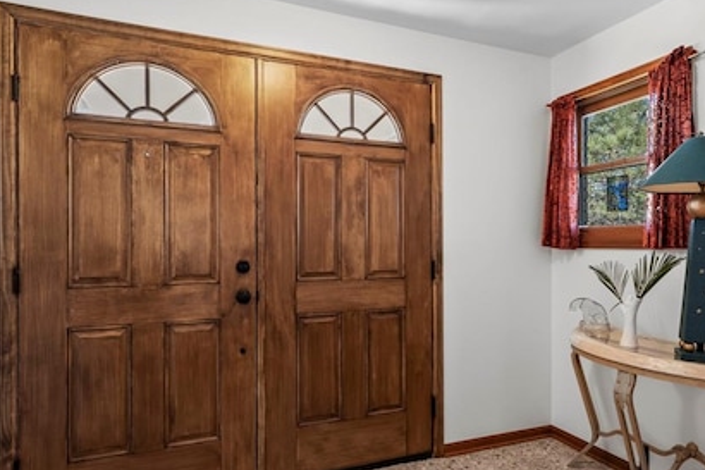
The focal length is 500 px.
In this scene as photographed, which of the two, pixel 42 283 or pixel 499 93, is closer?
pixel 42 283

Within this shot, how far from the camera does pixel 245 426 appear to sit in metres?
2.67

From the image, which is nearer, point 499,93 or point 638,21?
point 638,21

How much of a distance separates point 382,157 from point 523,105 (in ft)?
3.67

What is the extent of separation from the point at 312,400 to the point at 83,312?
1209mm

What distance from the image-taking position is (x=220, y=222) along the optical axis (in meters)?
2.62

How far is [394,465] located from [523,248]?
62.2 inches

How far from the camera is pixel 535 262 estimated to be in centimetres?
332

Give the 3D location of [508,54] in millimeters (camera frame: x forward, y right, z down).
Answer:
(3248, 1039, -1198)

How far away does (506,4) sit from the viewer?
2648 mm

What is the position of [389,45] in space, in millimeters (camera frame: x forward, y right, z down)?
(2968, 228, -1123)

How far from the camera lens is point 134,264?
250 cm

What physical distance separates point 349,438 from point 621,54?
2.70 meters

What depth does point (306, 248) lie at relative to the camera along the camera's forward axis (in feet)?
9.18

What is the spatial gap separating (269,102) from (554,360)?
2.46 m

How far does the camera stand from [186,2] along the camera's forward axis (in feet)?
8.45

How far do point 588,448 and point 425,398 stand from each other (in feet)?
3.17

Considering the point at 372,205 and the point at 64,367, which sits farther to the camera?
the point at 372,205

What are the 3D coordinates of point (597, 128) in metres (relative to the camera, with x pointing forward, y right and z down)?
(3.05, 1.55, -0.68)

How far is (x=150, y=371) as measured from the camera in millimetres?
2527

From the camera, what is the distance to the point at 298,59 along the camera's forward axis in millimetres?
2768
